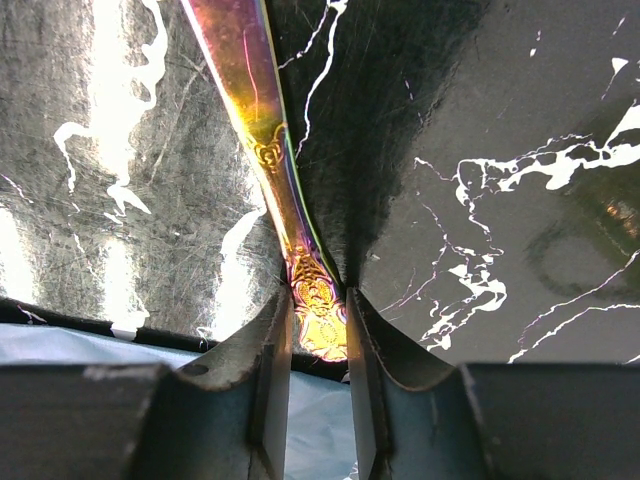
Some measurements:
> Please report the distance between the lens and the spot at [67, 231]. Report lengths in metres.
That's 0.133 m.
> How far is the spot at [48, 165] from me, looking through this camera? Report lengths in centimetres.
Approximately 11.6 cm.
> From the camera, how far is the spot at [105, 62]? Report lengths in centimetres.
Close to 9.7 cm.
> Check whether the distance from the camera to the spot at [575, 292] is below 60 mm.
No
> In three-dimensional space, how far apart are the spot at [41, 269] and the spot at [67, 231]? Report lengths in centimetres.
Around 2.5 cm.
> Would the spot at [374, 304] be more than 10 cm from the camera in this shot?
Yes
